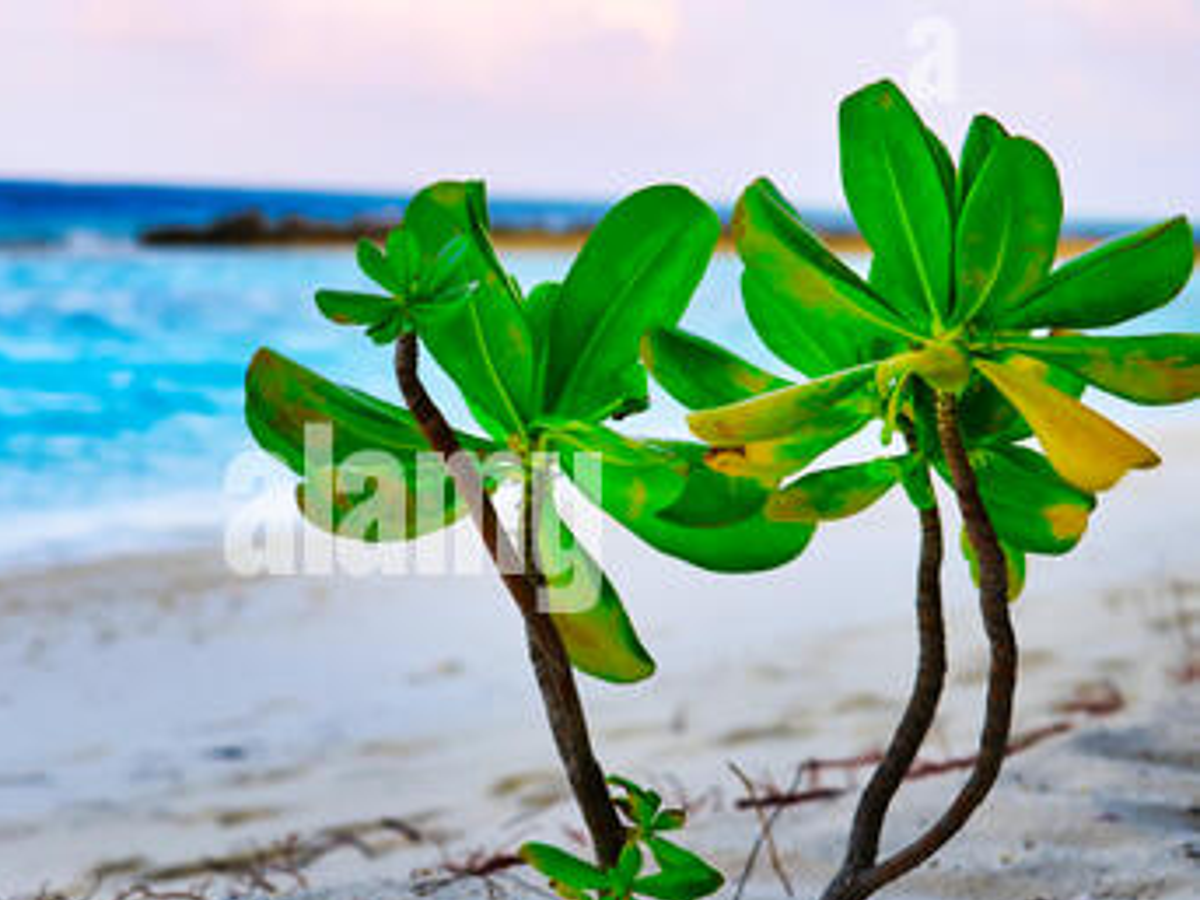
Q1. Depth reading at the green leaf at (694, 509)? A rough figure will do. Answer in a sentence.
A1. Measured from the camera, the green leaf at (694, 509) is 1.4 m away.

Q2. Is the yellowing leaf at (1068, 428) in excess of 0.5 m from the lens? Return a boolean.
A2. True

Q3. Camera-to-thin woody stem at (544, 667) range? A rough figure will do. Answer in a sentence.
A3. The z-distance from the camera to the thin woody stem at (544, 667) is 1.4 m.

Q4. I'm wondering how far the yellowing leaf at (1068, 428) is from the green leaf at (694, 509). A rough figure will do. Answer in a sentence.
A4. The straight-line distance between the green leaf at (694, 509) and the yellowing leaf at (1068, 428) is 0.2 m.

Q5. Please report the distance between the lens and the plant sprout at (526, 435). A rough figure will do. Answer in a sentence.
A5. From the viewpoint of this photo, the plant sprout at (526, 435) is 1.4 m away.

